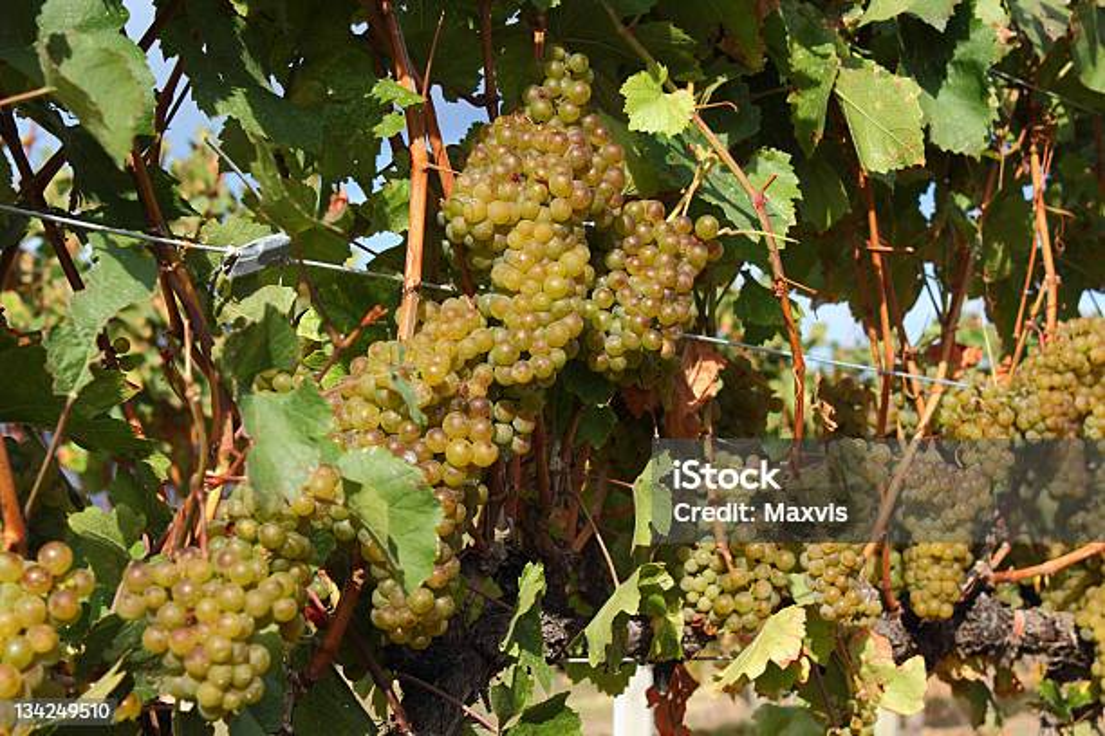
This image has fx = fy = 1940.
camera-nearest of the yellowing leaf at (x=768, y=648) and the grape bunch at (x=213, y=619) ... The grape bunch
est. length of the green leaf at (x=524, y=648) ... 9 cm
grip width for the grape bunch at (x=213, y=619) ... 9 cm
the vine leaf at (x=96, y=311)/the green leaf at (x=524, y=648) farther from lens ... The green leaf
